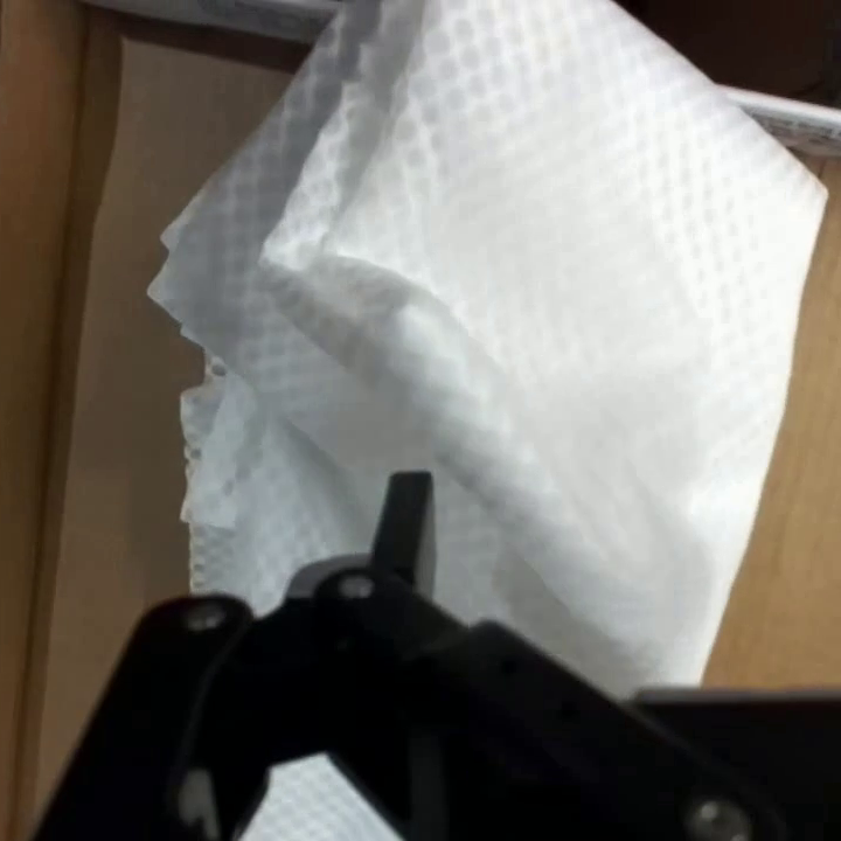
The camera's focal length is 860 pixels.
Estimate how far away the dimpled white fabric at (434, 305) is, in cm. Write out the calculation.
True span: about 16.8 cm
Edge pixels: (166, 243), (785, 387)
Span in the image = sqrt((785 - 166)^2 + (387 - 243)^2) = 636 px
Distance from the camera = focal length * true span / span in the image = 860 * 16.8 / 636 = 22.7 cm
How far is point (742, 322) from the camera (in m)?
0.23
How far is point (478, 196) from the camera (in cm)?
19.9
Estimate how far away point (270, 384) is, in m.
0.22
